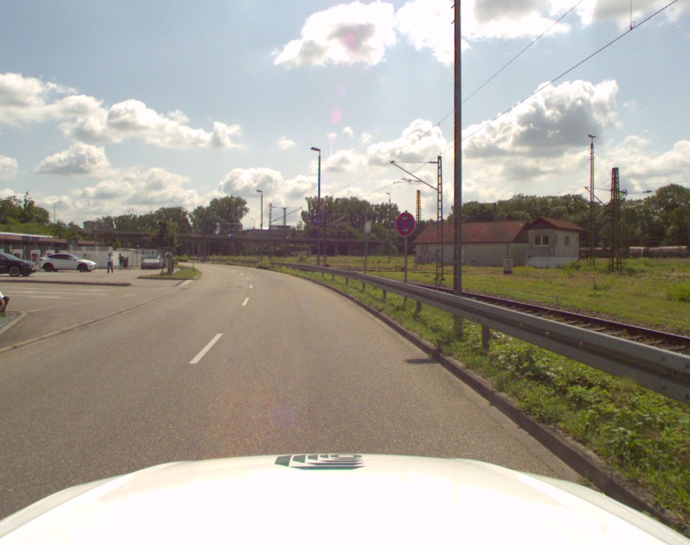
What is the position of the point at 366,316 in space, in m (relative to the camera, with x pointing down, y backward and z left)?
(1.06, -13.19, -0.48)

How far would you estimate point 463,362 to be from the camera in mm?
6838

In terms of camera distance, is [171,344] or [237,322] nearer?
[171,344]

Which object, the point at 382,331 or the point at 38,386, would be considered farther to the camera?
the point at 382,331

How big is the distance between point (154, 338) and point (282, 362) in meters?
3.88

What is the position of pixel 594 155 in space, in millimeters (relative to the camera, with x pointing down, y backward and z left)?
(-10516, -49518, -22505)

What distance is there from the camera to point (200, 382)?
656 centimetres

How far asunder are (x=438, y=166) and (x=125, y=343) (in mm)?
25892

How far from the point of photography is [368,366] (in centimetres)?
737

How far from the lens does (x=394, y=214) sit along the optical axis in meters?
13.5

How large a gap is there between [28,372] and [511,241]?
71422 mm

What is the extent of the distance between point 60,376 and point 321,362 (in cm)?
361

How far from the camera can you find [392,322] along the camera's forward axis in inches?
447

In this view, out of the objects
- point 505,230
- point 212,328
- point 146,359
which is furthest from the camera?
point 505,230

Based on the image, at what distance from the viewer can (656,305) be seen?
55.5 feet

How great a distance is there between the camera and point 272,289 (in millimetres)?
24346

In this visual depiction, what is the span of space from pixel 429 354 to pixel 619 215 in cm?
4455

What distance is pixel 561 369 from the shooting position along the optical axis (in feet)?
18.2

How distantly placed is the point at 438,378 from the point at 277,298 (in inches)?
524

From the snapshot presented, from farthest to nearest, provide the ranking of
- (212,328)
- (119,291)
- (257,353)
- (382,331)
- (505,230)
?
1. (505,230)
2. (119,291)
3. (212,328)
4. (382,331)
5. (257,353)

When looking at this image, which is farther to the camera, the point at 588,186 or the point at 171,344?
the point at 588,186

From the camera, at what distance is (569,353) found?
5043mm

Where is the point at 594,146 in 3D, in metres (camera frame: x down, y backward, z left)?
(-11.38, -49.54, -22.49)
